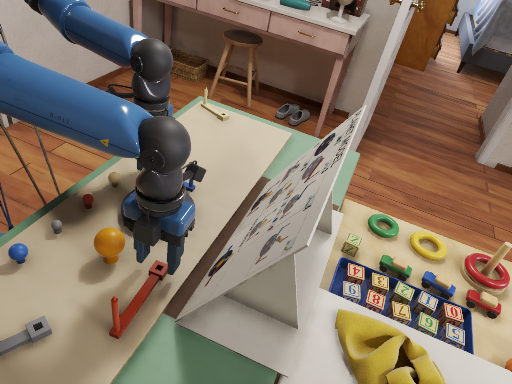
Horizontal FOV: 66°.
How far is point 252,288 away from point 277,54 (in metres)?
2.759

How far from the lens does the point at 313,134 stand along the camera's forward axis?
284.4 cm

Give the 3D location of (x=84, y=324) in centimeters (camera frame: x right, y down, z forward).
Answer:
(-25.4, 19.6, 58.4)

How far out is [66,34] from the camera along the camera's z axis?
789 mm

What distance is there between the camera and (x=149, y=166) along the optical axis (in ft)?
1.622

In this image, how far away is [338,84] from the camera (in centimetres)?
296.9

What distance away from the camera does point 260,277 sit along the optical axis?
2.011ft

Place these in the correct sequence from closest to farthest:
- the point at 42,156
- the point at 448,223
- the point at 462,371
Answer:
1. the point at 462,371
2. the point at 42,156
3. the point at 448,223

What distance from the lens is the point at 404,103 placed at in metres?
3.600

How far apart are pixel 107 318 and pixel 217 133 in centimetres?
59.8

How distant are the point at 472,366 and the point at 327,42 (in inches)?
83.54

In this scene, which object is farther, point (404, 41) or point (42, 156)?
point (404, 41)

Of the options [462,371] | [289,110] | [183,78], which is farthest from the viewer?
[183,78]

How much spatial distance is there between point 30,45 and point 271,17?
1.406 meters

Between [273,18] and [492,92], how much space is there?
3.069 metres

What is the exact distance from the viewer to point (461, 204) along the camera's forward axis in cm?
248.0

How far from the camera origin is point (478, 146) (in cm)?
317.4

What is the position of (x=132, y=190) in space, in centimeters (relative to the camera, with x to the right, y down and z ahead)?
(-26.0, -0.3, 83.0)

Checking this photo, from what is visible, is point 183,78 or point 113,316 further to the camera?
point 183,78

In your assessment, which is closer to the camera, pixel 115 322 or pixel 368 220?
pixel 115 322

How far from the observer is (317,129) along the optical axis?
2777 mm

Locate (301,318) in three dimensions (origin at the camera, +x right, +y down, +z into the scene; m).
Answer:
(0.077, 0.214, 0.666)

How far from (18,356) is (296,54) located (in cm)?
288.5
